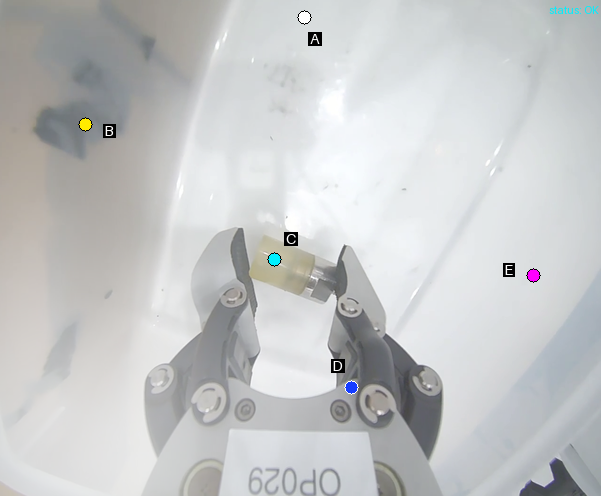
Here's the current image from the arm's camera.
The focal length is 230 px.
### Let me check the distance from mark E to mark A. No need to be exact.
Taking depth into account, mark E and mark A are 23 cm apart.

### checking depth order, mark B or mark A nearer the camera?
Measured from the camera, the closer of mark B and mark A is mark B.

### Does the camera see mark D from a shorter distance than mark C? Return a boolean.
True

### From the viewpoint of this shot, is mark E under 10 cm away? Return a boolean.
False

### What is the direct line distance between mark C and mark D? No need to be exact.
The direct distance between mark C and mark D works out to 7 cm.

